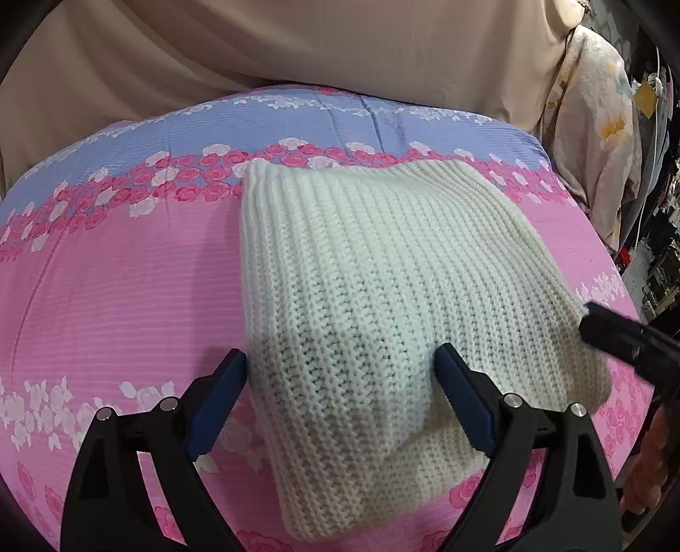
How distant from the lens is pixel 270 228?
14.5cm

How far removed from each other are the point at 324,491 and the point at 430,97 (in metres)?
0.661

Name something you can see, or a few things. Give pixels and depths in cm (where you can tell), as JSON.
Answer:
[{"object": "floral cloth", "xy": [595, 140]}, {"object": "white ribbed knit sweater", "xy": [383, 289], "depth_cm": 12.5}]

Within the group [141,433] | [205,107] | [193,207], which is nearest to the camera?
[141,433]

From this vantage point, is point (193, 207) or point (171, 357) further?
point (193, 207)

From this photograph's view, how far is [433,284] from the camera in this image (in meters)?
0.131

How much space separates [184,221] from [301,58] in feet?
1.304

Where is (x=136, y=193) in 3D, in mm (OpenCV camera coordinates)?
(-231, -101, 229)

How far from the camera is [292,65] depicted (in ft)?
1.233

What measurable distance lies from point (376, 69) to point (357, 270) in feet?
1.652

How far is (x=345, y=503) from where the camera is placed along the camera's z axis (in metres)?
0.079

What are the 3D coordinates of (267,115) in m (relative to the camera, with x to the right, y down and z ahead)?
(-0.105, -0.255, 0.340)

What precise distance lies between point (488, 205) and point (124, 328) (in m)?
0.301

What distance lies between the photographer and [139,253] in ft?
0.611

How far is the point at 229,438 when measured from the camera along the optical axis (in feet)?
0.411

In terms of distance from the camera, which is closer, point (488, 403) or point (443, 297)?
point (488, 403)

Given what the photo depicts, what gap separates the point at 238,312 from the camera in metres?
0.173

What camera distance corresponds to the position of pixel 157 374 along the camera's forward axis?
0.136 metres
